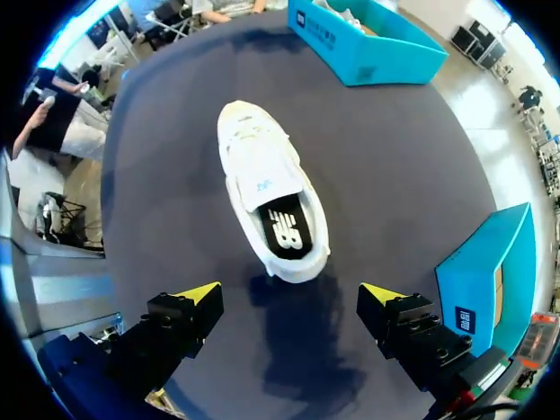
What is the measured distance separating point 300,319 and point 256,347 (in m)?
0.090

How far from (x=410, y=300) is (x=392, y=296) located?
1.1 cm

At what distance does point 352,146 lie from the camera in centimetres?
30.1

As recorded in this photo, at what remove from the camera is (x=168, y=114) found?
342 millimetres

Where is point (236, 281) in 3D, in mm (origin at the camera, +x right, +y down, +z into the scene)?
(-67, 107, 269)

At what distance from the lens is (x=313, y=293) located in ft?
0.851

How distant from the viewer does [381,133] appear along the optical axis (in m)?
0.303

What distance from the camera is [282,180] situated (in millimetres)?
190

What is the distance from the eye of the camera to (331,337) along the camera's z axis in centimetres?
24.2

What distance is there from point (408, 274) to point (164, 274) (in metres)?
0.425

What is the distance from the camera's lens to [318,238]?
0.605 feet

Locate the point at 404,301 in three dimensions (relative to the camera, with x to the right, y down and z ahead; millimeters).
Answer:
(57, 42, 66)

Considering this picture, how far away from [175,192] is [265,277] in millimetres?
216

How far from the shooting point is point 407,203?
10.87 inches

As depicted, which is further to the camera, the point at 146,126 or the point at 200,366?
the point at 146,126

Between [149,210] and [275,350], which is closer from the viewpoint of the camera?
[275,350]
